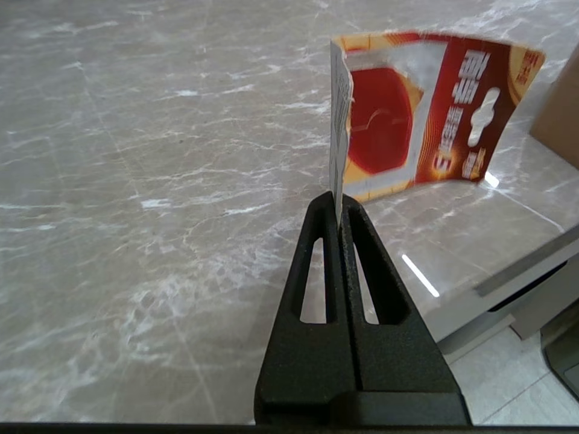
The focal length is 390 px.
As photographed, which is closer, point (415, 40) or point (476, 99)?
point (415, 40)

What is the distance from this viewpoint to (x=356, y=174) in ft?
0.628

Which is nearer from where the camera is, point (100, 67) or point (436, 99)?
point (436, 99)

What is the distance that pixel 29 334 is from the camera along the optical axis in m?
0.173

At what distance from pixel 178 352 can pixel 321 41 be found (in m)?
0.270

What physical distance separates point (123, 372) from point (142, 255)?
2.27 inches

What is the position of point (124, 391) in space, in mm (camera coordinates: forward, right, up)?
(156, -65, -69)

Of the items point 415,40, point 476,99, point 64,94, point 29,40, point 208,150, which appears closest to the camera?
point 415,40

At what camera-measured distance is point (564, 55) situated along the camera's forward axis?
307 millimetres

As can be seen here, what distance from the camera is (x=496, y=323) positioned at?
100.4 centimetres

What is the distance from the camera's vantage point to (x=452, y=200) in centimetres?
21.5

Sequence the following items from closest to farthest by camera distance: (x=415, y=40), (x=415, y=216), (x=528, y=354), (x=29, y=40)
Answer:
(x=415, y=40) → (x=415, y=216) → (x=29, y=40) → (x=528, y=354)

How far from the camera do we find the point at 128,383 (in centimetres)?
15.8

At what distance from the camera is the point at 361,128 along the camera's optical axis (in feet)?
0.549

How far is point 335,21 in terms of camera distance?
13.99 inches

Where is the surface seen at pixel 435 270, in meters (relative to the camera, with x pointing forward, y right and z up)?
(0.187, 0.070, -0.026)

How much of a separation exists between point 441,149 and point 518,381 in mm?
1024

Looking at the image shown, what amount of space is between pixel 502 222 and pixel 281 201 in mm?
117

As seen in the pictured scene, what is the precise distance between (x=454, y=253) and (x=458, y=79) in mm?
82

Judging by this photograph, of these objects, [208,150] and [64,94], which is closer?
[208,150]

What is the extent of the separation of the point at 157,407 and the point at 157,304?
0.147ft

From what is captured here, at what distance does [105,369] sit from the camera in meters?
0.162

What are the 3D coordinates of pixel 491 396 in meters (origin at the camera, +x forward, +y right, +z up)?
(0.952, 0.499, -0.444)
